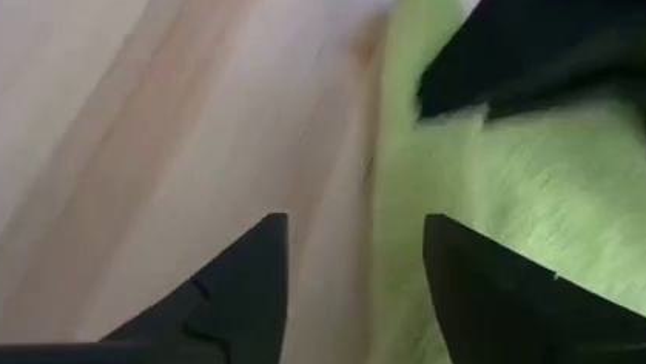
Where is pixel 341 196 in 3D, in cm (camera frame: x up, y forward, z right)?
(-0.4, 15.7, 0.6)

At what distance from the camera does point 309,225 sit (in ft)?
0.488

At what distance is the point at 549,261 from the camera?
17.1cm

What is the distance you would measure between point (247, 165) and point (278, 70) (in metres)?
0.036

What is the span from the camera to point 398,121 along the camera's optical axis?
17.1 cm

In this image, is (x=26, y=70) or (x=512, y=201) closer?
(x=26, y=70)

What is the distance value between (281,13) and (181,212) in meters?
0.079

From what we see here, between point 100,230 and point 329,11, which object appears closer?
point 100,230

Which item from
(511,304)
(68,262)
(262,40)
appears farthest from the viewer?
(262,40)

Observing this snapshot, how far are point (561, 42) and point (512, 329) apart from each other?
0.096 meters

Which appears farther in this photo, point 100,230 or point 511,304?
point 100,230

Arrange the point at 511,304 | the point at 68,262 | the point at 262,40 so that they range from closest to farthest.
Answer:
the point at 511,304 → the point at 68,262 → the point at 262,40

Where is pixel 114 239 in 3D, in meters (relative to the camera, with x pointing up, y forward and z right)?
(-0.014, 0.127, -0.053)

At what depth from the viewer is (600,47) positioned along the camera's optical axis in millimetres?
133

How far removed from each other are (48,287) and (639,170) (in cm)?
20.5

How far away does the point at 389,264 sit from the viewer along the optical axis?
0.496ft

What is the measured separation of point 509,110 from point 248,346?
0.130 meters

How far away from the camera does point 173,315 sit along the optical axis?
2.49 inches

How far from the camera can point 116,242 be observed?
0.127 metres

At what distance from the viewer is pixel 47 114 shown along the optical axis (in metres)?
0.131

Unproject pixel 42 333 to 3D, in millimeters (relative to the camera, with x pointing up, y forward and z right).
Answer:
(-34, 114, -64)

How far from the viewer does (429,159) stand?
16.9 centimetres

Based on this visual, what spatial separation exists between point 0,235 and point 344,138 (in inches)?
3.88
